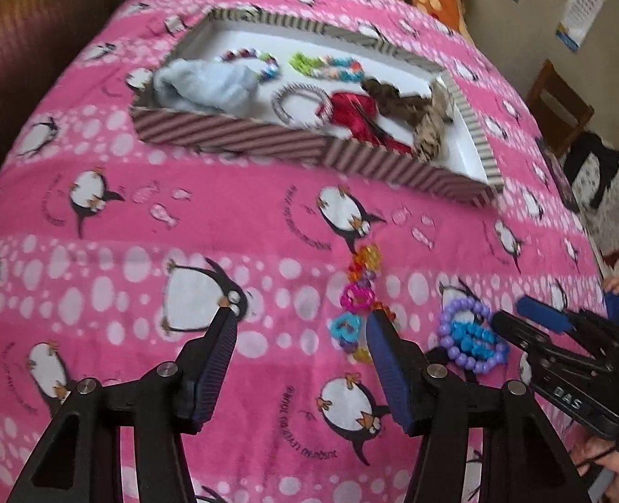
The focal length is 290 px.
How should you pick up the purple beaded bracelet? Pinch the beads gently, without pulling.
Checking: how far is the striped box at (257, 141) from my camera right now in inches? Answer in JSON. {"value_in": 7.6}
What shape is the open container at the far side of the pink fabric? It is rectangular with low sides.
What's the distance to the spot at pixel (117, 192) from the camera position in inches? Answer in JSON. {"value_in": 6.6}
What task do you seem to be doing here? Sorting small accessories into a box.
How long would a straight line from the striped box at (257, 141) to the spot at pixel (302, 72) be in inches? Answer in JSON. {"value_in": 5.4}
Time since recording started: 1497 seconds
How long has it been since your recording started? It has been 1497 seconds since the recording started.
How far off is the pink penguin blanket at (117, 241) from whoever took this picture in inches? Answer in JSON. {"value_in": 6.1}
